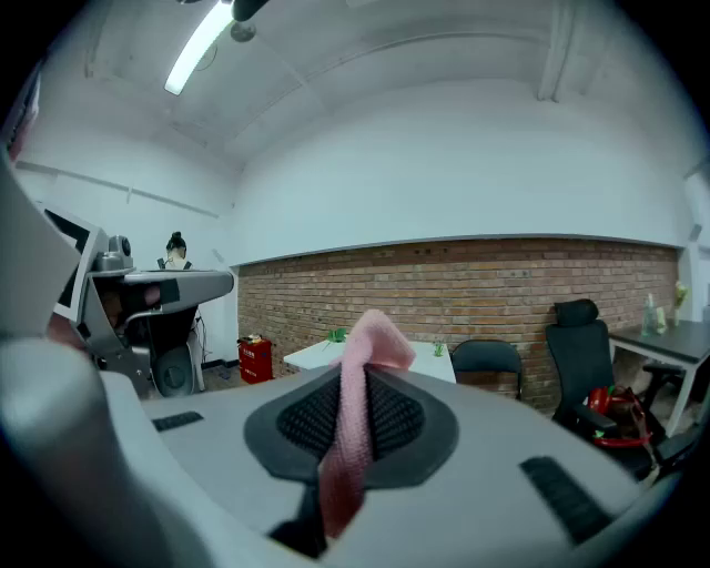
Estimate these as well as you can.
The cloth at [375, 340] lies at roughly 11.0 cm from the camera.
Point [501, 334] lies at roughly 82.7 cm from the camera.
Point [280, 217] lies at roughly 154.4 cm from the camera.
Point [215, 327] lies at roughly 187.5 cm from the camera.
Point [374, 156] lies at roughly 112.9 cm from the camera.
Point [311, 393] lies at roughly 6.6 cm from the camera.
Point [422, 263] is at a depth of 108.8 cm.
